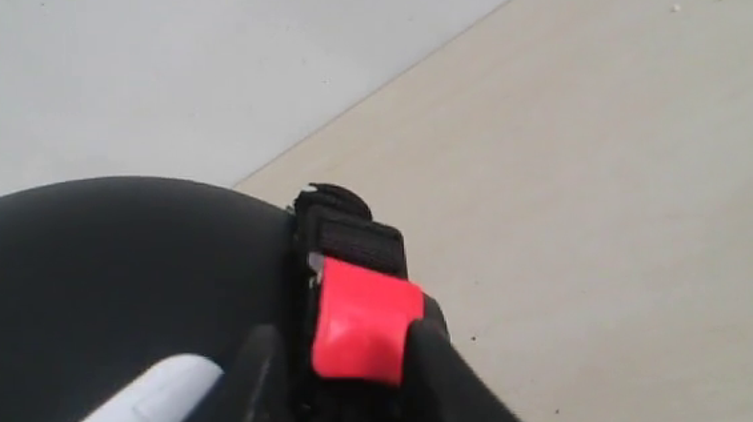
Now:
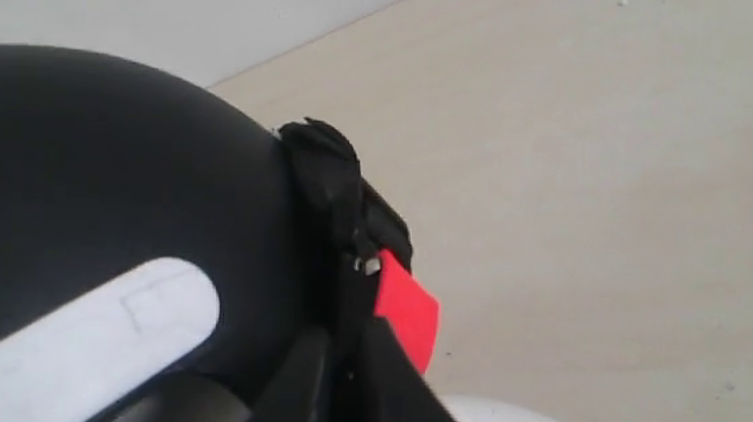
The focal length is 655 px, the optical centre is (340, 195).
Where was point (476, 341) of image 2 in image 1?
[576, 404]
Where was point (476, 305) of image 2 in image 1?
[569, 364]
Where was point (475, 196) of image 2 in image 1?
[546, 248]
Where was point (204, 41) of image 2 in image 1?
[256, 134]
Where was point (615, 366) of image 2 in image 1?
[733, 416]
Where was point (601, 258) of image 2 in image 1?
[695, 298]
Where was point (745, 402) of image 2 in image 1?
out of view
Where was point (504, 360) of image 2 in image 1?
[610, 421]
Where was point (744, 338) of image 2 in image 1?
out of view
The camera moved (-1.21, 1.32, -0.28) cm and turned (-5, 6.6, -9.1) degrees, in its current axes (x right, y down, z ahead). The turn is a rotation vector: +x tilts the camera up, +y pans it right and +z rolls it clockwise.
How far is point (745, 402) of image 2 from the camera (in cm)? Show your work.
Same point in image 1: out of view, so can't triangulate
Depth by eye ≈ 32.9 cm
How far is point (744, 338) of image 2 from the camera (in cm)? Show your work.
Same point in image 1: out of view, so can't triangulate
Depth by eye ≈ 33.9 cm
